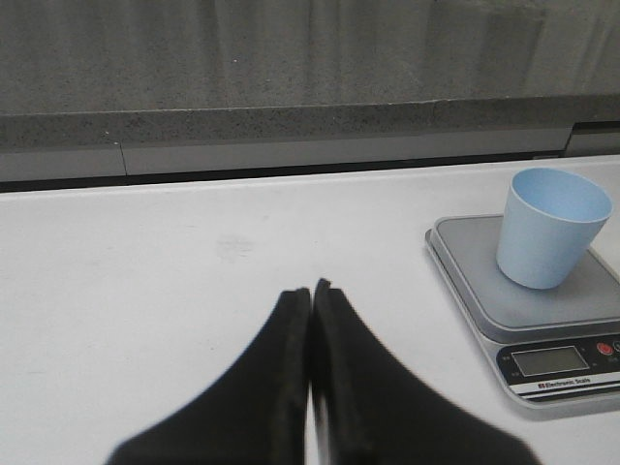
Along the viewing direction, how far away is point (454, 410) in centimetres? Roughly is fine. 7
Along the viewing direction, how far away is point (405, 258) in centimetres? Roughly is fine. 48
Along the viewing direction, how far away is point (175, 152) in centimetres? Roughly is fine. 57
Along the viewing direction, how far away is point (170, 354) in centimetres? Roughly is fine. 38
Along the viewing direction, how far away is point (395, 352) in centimetres? Roughly is fine. 39
